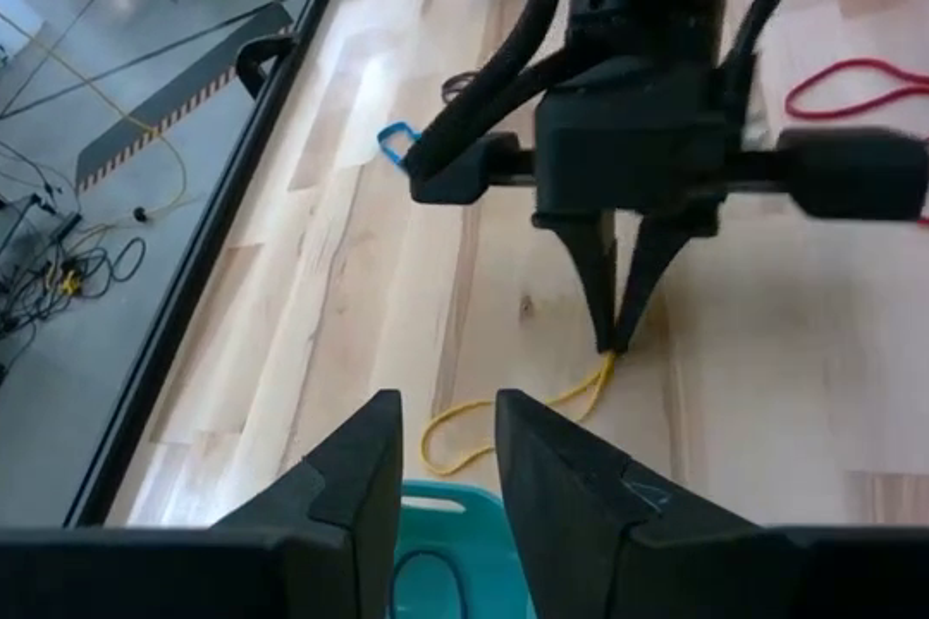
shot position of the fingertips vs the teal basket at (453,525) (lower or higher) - Higher
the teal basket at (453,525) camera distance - 9.6 inches
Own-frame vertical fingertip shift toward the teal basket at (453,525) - Down
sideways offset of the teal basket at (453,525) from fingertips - Right by 0.5 inches
